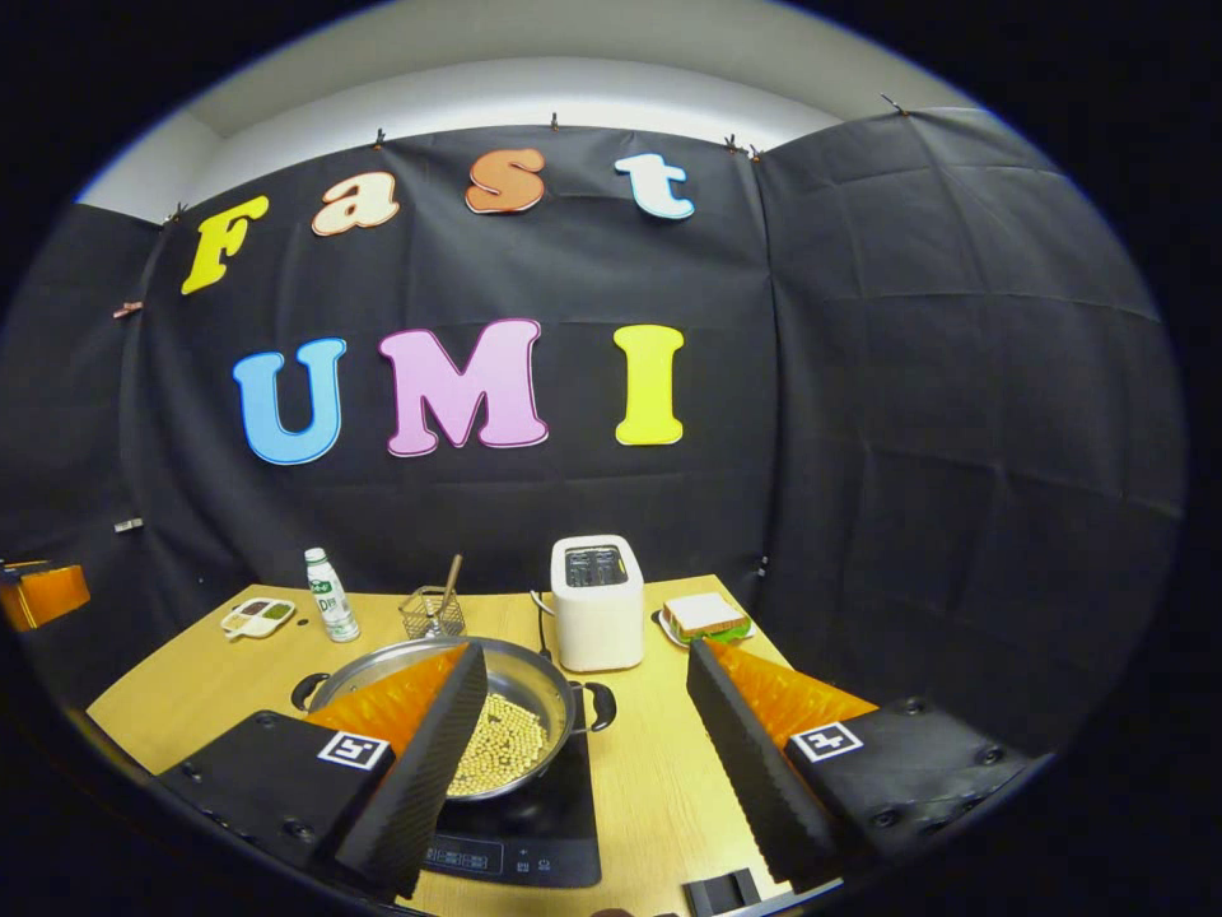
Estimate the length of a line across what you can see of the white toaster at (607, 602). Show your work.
Real size: about 12.4 cm
Edges: (552, 607), (645, 599)
Size in pixels = sqrt((645 - 552)^2 + (607 - 599)^2) = 93 px
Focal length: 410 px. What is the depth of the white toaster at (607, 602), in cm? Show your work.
Depth = focal length * real size / size in pixels = 410 * 12.4 / 93 = 54.7 cm
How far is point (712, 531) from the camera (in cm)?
102.9
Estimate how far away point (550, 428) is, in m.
0.930
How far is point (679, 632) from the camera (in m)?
0.578
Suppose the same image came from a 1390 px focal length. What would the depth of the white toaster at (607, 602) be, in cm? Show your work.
Depth = focal length * real size / size in pixels = 1390 * 12.4 / 93 = 185.3 cm
